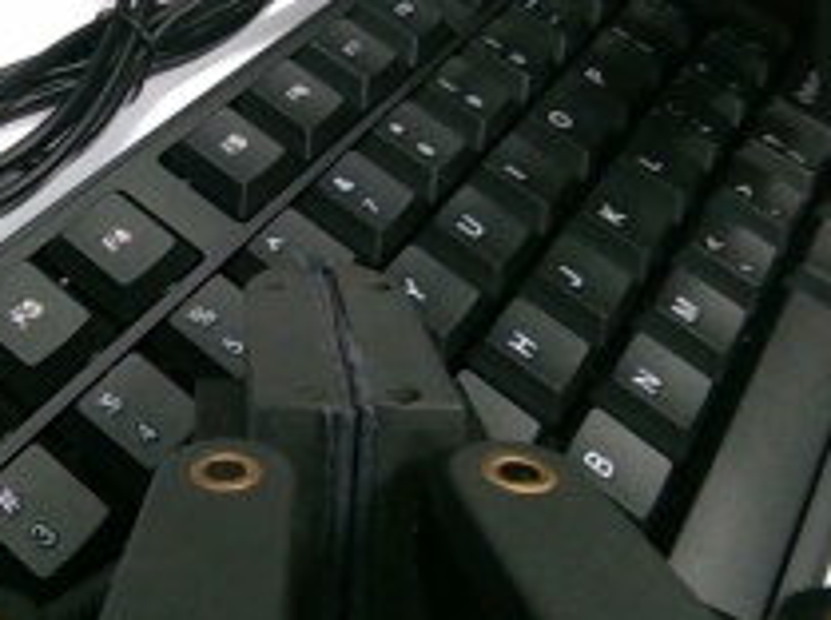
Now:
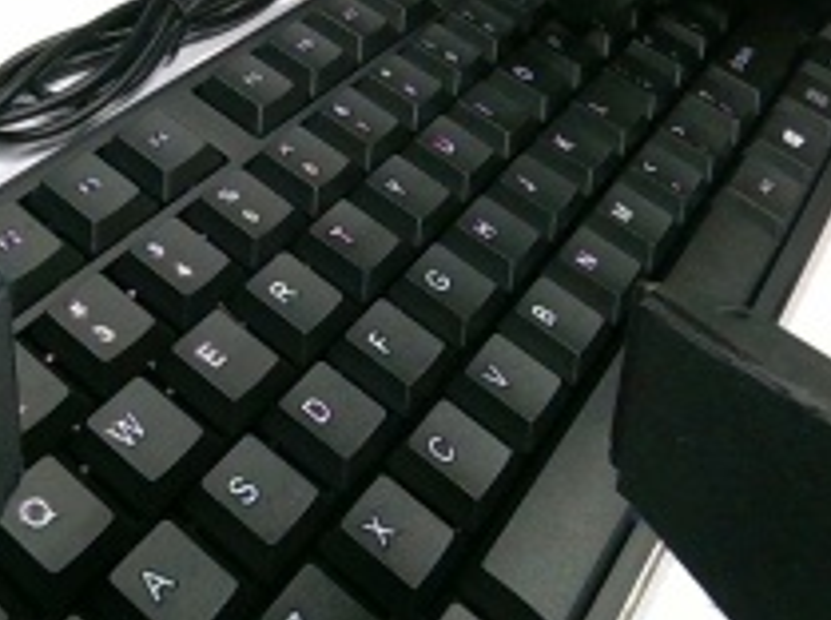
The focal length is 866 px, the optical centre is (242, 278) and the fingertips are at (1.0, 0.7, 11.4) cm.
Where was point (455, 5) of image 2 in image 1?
[476, 30]
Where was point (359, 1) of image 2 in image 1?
[362, 29]
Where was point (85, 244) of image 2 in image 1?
[21, 397]
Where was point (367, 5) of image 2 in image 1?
[372, 35]
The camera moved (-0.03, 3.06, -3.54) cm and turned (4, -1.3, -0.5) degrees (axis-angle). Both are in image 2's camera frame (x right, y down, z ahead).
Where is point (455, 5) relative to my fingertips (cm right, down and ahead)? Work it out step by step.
Same point in image 1: (476, 30)
Lens distortion: small
Corrected for the turn = (476, 30) rotated by (-4, 1.3, 0.5) degrees = (495, 95)
Parallax in y = 95 − 5 = 90 px
Pixels from centre = 95 − 278 = -183 px
Depth = (focal length × move down − pixels from centre × move ahead) / parallax = (866 × 3.06 − (-183) × (-3.54)) / 90 = (2649.96 − 647.82) / 90 = 2002.14 / 90 = 22.2 cm
Right of the camera = (x − centre x) × depth / focal length = (455 − 242) × 22.2 / 866 = 5.5 cm
Down from the camera = (y − centre y) × depth / focal length = (5 − 278) × 22.2 / 866 = -7.0 cm
Offset = (right, down, depth) − fingertips = (5.5, -7.0, 22.2) − (1.0, 0.7, 11.4) = (4.5, -7.7, 10.8) cm
Between the fingers? no
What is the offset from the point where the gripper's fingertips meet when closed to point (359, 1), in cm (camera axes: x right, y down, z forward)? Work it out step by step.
Same point in image 1: (362, 29)
Lens distortion: small
Corrected for the turn = (362, 29) rotated by (-4, 1.3, 0.5) degrees = (382, 94)
Parallax in y = 94 − 1 = 93 px
Pixels from centre = 94 − 278 = -184 px
Depth = (focal length × move down − pixels from centre × move ahead) / parallax = (866 × 3.06 − (-184) × (-3.54)) / 93 = (2649.96 − 651.36) / 93 = 1998.6 / 93 = 21.5 cm
Right of the camera = (x − centre x) × depth / focal length = (359 − 242) × 21.5 / 866 = 2.9 cm
Down from the camera = (y − centre y) × depth / focal length = (1 − 278) × 21.5 / 866 = -6.9 cm
Offset = (right, down, depth) − fingertips = (2.9, -6.9, 21.5) − (1.0, 0.7, 11.4) = (1.9, -7.6, 10.1) cm
Between the fingers? no
